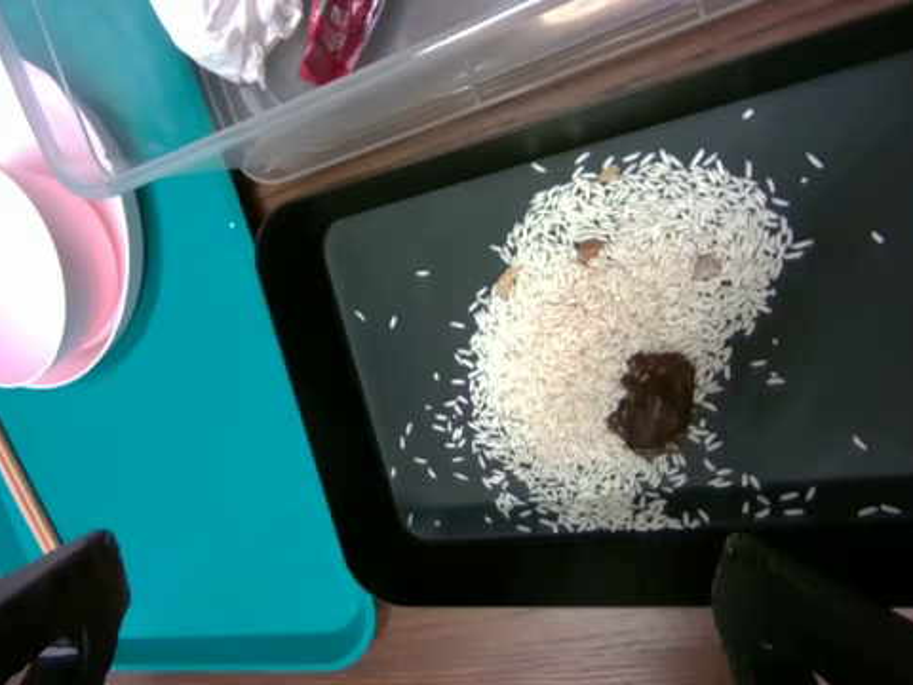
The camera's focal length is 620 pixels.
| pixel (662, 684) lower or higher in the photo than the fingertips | lower |
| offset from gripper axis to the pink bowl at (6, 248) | left 231 mm / down 24 mm |
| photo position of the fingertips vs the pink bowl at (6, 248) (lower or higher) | lower |
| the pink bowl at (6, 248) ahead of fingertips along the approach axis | 259 mm |
